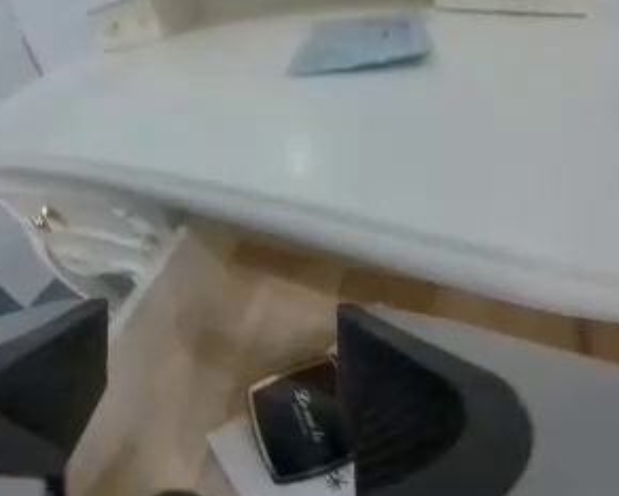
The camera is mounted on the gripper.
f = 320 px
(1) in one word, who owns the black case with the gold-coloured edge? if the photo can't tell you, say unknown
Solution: unknown
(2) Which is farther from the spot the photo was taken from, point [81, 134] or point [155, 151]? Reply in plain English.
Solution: Point [81, 134] is the more distant one.
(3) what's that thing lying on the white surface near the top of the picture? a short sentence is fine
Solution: it's a flat, pale blue packet-like item.
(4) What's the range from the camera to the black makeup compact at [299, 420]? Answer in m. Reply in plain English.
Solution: Somewhere near 0.203 meters.
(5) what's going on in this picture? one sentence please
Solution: a gripper is reaching over an open drawer with a few items inside, beneath a glossy white tabletop.
